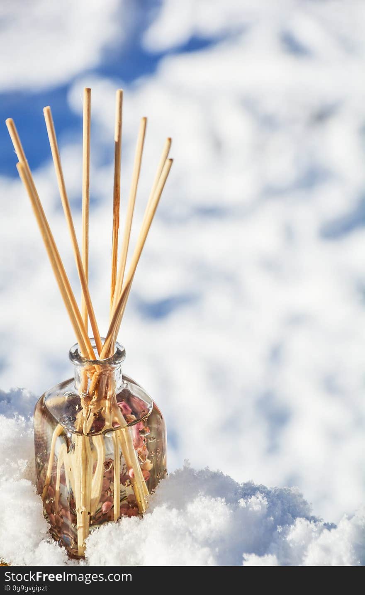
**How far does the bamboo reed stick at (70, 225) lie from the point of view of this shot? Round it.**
0.40 m

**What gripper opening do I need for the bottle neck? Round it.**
0.02 m

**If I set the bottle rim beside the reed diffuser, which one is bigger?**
the reed diffuser

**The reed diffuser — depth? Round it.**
0.41 m

